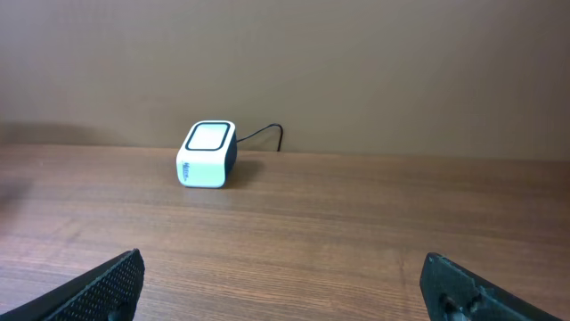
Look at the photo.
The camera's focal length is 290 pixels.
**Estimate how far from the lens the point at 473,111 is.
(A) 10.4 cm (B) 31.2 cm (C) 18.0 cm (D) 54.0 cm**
(D) 54.0 cm

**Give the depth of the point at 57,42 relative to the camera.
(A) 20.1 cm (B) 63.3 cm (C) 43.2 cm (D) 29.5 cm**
(B) 63.3 cm

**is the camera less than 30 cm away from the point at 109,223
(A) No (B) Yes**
(A) No

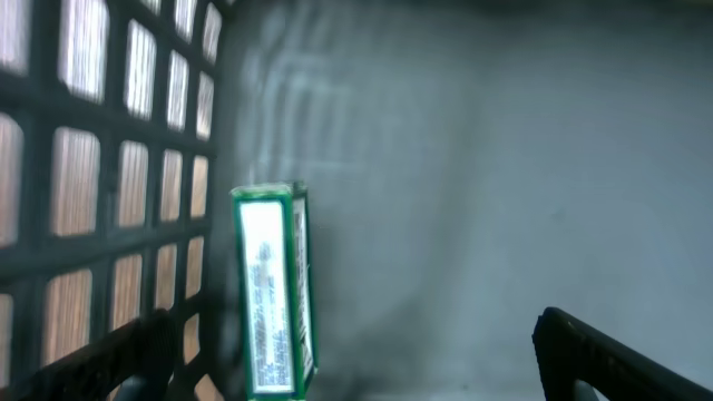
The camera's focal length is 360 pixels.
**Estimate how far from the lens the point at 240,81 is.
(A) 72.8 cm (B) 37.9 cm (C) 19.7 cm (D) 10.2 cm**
(C) 19.7 cm

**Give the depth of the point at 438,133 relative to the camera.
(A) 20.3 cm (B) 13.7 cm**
(A) 20.3 cm

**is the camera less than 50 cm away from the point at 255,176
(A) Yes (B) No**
(A) Yes

